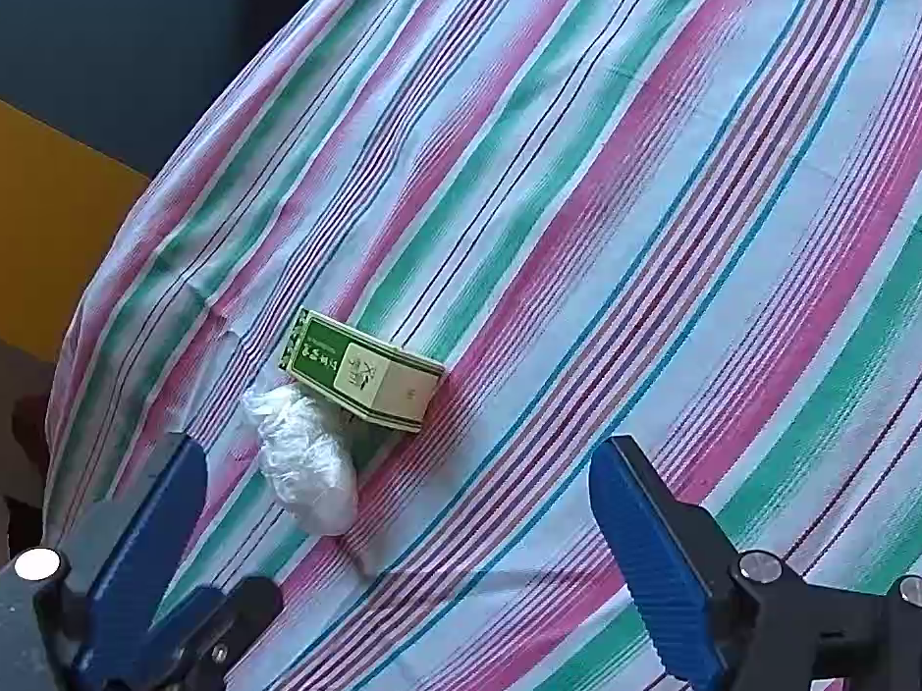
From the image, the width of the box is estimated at 3.1 centimeters.
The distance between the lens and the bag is 23.9 centimeters.
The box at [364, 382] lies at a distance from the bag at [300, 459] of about 4.4 centimeters.
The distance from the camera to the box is 23.1 centimeters.
